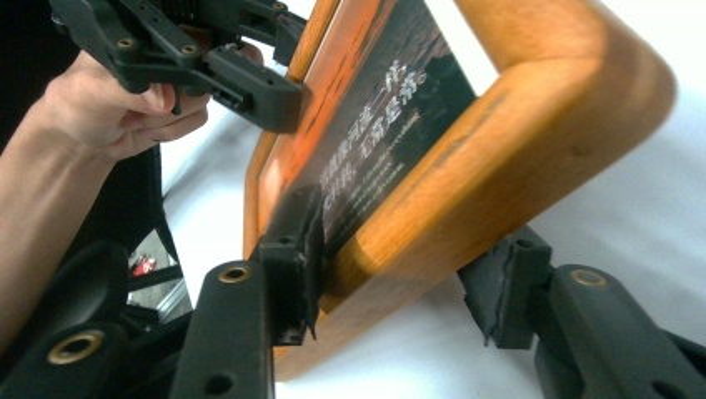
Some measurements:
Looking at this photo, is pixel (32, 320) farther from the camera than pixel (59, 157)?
yes
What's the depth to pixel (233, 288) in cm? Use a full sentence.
Seen from the camera, pixel (233, 288) lies at a depth of 6.7 cm.
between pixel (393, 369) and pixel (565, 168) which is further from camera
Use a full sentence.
Comparing pixel (393, 369) with pixel (565, 168), the object at greater depth is pixel (393, 369).
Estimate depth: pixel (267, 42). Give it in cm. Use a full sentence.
Pixel (267, 42) sits 18.8 cm from the camera.
